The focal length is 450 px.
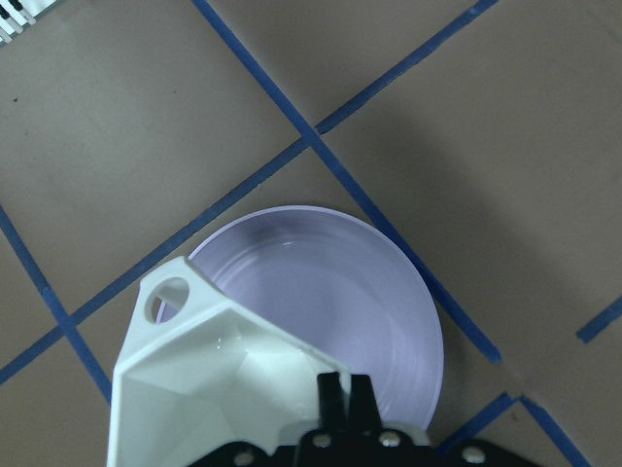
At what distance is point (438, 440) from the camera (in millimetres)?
315

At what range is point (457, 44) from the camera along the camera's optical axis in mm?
361

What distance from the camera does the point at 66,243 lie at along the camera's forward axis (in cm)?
35.6

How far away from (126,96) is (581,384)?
41.1 centimetres

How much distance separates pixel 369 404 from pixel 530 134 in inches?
11.33

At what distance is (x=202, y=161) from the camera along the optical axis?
1.177 feet

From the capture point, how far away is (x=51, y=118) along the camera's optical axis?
1.226 ft

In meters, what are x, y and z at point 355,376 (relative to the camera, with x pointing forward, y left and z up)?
(0.155, -0.014, -0.049)

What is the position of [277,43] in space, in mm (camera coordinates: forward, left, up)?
(370, 31, 156)

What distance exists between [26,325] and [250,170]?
21.1 cm

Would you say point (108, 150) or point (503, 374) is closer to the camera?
point (503, 374)

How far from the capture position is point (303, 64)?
1.201ft

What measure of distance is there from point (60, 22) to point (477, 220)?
38.6 cm

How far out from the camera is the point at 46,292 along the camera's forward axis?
1.153 ft

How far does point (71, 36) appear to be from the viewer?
384mm

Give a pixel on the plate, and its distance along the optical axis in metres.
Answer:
(339, 292), 0.332 metres

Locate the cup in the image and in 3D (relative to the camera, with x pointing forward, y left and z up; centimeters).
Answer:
(214, 379), at (19.9, 4.5, -6.5)

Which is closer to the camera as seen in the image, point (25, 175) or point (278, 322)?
point (278, 322)

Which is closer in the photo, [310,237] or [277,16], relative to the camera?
[310,237]
